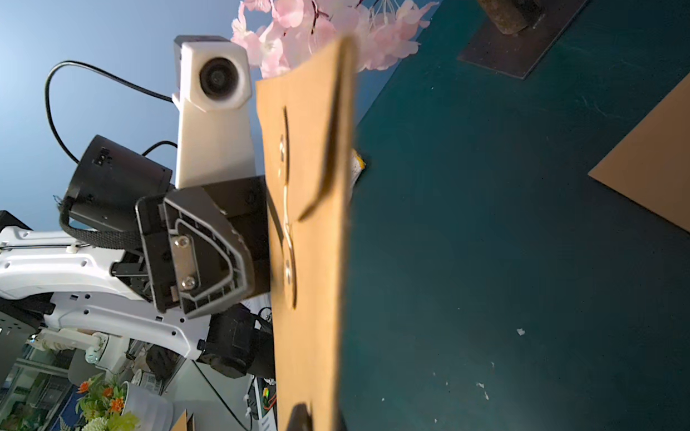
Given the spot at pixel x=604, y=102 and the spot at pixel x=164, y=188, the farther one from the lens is the spot at pixel x=604, y=102.
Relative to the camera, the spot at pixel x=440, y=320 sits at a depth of 43.2 cm.
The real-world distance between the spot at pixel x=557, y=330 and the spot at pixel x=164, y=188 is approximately 34.4 cm.
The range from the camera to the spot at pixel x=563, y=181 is 39.8 cm.
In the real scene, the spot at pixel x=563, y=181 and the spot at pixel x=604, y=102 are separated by 8.4 cm, point to point.
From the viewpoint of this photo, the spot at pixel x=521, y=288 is 38.1 cm away.
